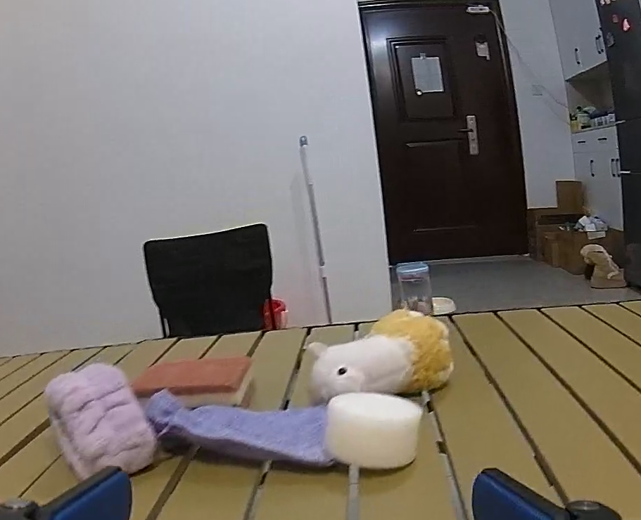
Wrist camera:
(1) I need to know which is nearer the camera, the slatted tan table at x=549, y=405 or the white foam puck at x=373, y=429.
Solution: the white foam puck
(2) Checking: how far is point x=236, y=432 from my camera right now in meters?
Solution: 0.33 m
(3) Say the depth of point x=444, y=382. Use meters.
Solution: 0.41 m
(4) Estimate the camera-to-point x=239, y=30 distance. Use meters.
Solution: 1.78 m
